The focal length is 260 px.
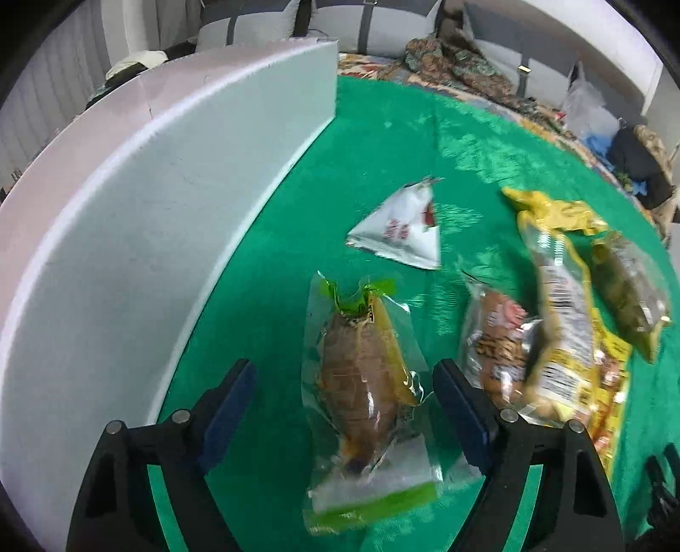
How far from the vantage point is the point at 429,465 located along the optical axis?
0.10 meters

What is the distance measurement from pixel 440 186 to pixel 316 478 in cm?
22.5

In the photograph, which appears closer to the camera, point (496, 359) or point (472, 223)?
point (496, 359)

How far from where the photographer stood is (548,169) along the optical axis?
25.5 centimetres

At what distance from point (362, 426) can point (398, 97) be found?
40.9 centimetres

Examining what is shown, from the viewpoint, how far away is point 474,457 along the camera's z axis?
0.200 ft

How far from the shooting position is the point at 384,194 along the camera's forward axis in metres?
0.19

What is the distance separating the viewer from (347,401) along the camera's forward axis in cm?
9.8

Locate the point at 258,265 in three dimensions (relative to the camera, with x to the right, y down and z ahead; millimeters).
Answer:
(-51, -16, 153)

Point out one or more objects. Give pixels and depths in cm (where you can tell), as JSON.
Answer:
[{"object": "clear vacuum-packed snack", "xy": [361, 382]}, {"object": "white triangular sachet", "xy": [404, 225], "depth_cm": 13.9}, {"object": "white box wall", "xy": [149, 221], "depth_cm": 8.0}, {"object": "green cloth", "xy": [383, 140], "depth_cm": 23.0}]

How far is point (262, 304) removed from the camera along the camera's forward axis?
141mm

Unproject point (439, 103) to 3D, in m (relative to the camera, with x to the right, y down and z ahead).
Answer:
(0.149, -0.291, 0.308)

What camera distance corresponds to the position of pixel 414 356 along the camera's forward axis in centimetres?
13.0

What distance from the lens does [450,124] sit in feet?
0.88

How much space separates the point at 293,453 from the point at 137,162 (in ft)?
0.45

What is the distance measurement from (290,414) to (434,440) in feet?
0.24

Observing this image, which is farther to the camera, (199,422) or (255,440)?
(255,440)

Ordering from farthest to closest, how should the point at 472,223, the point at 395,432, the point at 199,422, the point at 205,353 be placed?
the point at 472,223 → the point at 205,353 → the point at 395,432 → the point at 199,422
